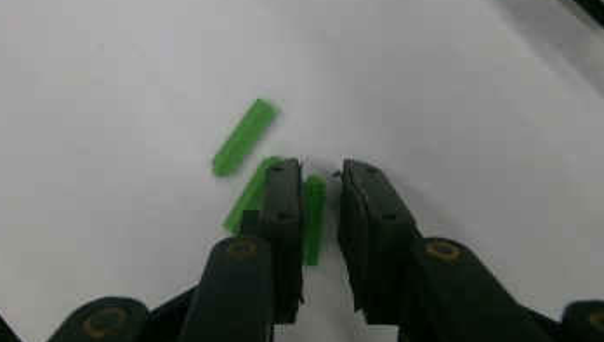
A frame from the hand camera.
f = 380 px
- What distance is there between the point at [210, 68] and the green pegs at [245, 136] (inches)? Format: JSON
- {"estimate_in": 1.0}
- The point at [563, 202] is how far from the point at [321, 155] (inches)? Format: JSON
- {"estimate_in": 2.7}
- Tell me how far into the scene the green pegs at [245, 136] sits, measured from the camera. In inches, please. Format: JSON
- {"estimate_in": 4.3}
